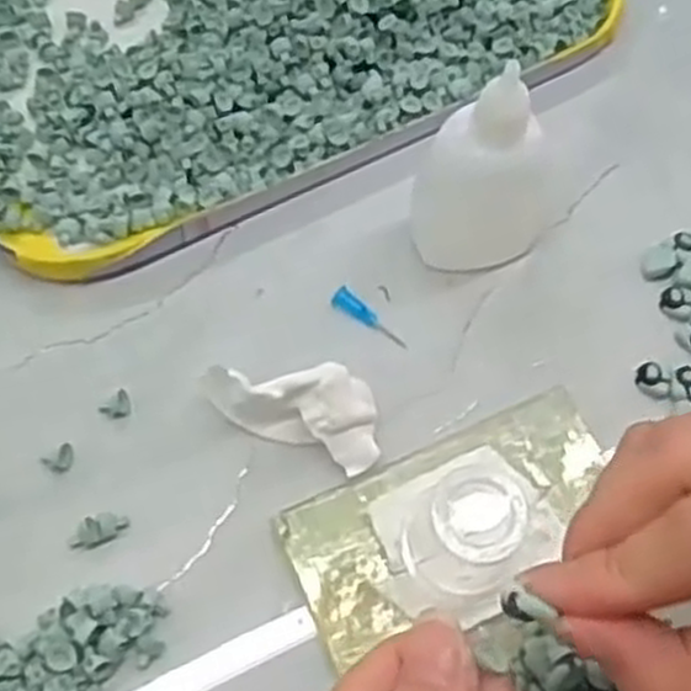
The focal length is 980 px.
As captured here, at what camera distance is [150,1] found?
1.308 ft

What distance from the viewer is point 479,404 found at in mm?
332

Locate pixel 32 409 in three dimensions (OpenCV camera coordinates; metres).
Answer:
(-0.103, 0.021, 0.326)

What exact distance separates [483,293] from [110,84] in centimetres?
15.8

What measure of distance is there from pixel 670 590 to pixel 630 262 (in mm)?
177

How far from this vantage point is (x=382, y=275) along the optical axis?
1.146 feet

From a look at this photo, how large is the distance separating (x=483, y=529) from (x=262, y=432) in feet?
0.282

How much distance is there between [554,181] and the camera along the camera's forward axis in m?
0.369

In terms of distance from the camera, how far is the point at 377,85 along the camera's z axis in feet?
1.221

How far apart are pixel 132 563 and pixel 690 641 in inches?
6.67

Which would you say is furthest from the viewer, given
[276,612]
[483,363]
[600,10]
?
[600,10]

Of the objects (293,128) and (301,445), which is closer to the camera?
(301,445)

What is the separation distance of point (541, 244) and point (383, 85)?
0.280ft

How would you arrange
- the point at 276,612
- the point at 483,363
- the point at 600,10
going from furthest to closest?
the point at 600,10
the point at 483,363
the point at 276,612

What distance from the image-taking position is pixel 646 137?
0.379 metres

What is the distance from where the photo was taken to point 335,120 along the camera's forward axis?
0.357 metres

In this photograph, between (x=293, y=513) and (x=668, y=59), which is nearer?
(x=293, y=513)

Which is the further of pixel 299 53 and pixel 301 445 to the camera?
pixel 299 53

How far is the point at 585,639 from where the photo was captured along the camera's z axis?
0.694 ft

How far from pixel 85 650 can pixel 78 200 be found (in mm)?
155

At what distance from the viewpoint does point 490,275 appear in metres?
0.351

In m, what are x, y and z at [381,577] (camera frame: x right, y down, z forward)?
(0.011, 0.070, 0.301)

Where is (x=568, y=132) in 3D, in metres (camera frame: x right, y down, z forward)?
(0.087, -0.084, 0.381)
